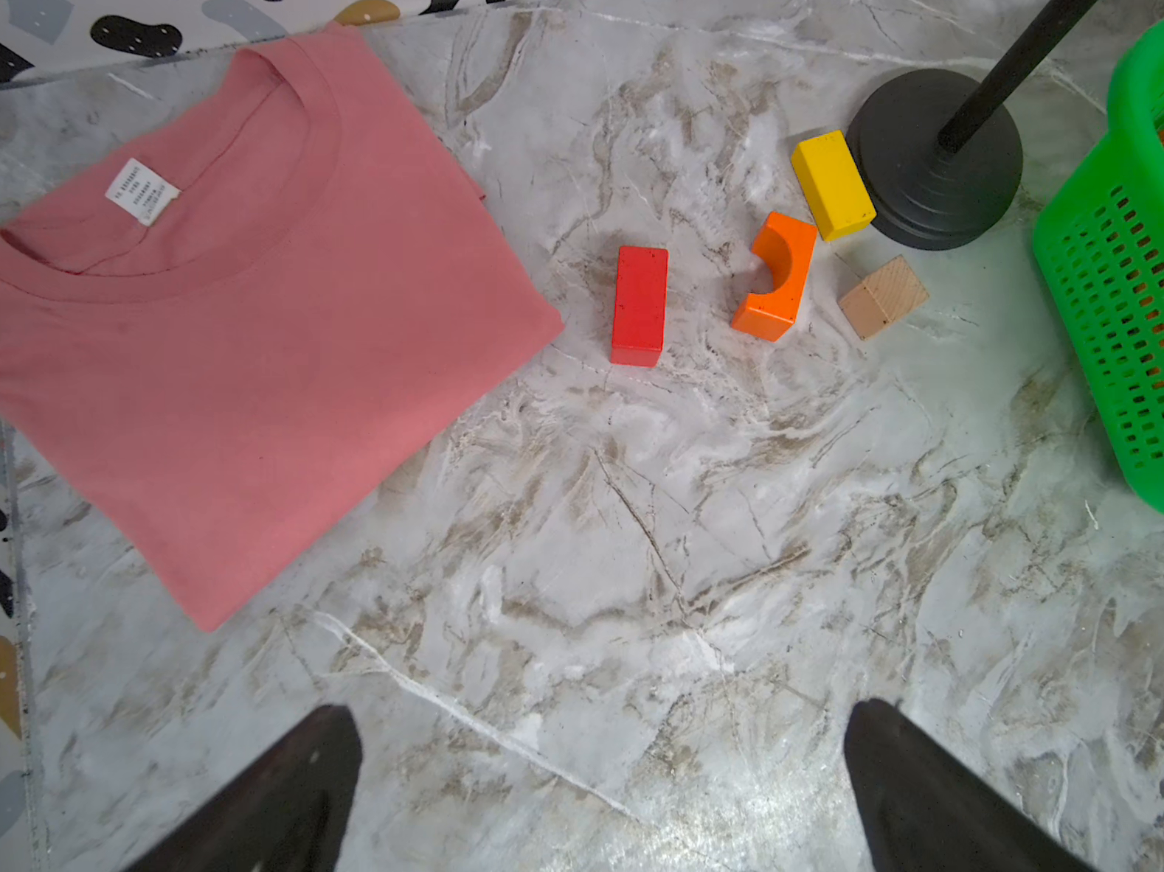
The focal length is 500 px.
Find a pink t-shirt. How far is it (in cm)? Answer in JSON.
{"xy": [229, 357], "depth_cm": 29.1}
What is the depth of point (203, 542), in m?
0.275
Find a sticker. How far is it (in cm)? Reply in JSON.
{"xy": [140, 192], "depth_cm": 29.6}
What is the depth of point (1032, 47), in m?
0.239
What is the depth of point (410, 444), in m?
0.290
